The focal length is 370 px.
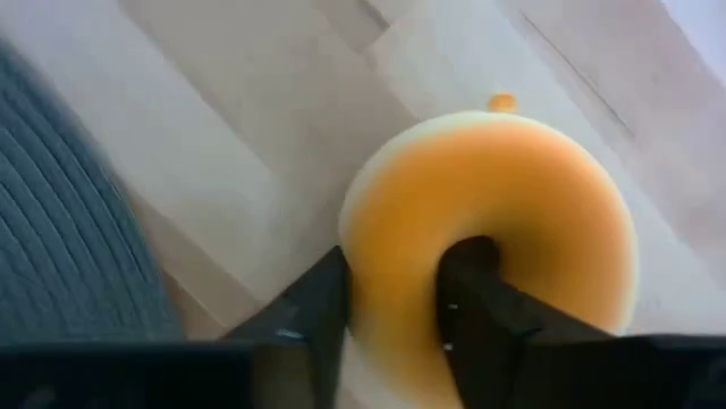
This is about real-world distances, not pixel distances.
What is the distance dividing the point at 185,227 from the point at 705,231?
0.558 feet

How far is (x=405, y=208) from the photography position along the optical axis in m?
0.088

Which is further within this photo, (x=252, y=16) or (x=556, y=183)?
(x=252, y=16)

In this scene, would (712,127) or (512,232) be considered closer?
(512,232)

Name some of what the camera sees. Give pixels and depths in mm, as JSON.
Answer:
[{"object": "orange donut", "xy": [498, 216], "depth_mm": 92}]

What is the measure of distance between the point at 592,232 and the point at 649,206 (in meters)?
0.049

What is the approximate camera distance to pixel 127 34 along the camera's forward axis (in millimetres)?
109

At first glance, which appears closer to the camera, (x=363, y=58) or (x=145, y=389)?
(x=145, y=389)

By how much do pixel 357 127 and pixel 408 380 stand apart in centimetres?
7.2

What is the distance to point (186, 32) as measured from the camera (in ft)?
0.360

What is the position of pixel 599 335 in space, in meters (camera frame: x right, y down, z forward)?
(0.039, 0.022, 0.060)

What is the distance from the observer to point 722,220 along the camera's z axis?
0.123 m

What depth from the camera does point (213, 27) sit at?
11.0 centimetres

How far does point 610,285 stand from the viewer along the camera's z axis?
9.3 cm

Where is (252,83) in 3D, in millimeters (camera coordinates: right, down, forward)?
(-33, -36, 112)

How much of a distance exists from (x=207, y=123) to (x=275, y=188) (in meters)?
0.028

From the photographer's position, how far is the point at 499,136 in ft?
0.294

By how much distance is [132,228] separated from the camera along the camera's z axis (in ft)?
0.362
